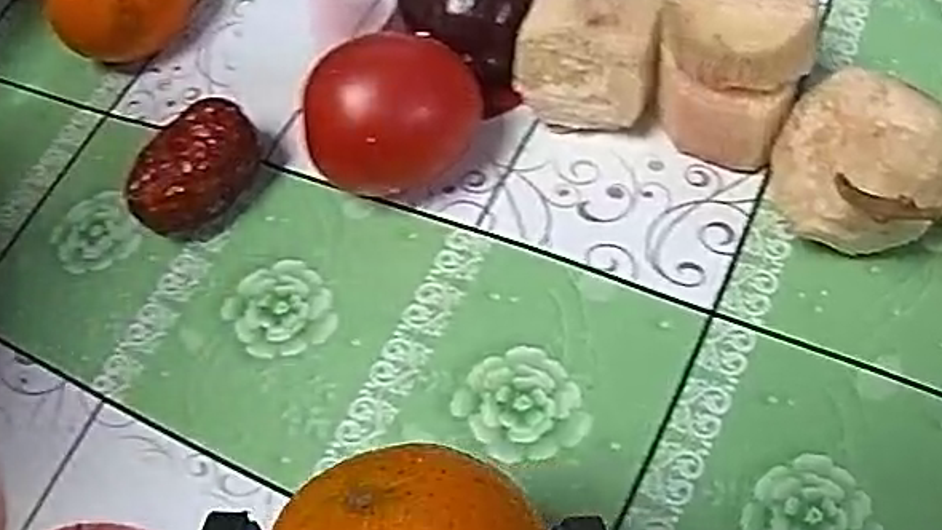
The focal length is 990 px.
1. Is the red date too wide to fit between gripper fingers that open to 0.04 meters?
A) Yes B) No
B)
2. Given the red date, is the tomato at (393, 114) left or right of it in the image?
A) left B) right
B)
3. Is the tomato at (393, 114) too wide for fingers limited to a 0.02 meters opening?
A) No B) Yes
B)
